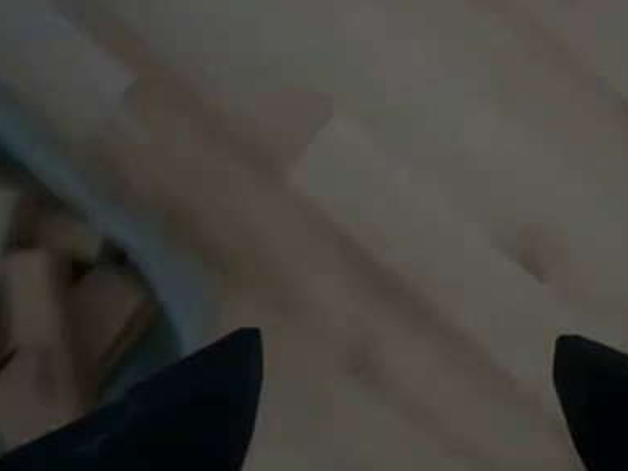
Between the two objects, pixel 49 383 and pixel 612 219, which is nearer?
pixel 49 383

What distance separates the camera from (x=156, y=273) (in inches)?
9.43

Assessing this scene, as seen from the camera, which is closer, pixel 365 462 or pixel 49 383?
pixel 49 383

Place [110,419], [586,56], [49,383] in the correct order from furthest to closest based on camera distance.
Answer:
[586,56] → [49,383] → [110,419]

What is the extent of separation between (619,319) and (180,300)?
0.684ft

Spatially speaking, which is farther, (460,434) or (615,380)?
(460,434)

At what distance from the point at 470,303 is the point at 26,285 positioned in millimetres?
182

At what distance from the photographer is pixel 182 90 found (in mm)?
246

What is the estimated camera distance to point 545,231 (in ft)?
0.800

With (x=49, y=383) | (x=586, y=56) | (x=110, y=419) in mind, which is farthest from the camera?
(x=586, y=56)

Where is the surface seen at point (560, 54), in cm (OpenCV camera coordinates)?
(11.5, -8.5, 24.1)

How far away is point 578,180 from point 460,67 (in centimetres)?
7.7

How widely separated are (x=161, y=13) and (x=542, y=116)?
179 mm

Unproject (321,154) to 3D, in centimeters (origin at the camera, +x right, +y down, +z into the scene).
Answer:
(0.4, -3.7, 24.6)

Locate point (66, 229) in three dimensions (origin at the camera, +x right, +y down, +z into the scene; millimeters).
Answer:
(-91, -2, 205)

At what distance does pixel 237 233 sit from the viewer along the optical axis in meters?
0.248

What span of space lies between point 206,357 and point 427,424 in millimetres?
188

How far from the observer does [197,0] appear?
24.4cm

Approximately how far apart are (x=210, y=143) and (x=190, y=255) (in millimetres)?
52

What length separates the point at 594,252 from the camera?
0.244 m

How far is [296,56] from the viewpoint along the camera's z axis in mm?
244

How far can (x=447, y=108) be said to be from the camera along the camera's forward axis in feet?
0.798

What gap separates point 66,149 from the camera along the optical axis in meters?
0.248
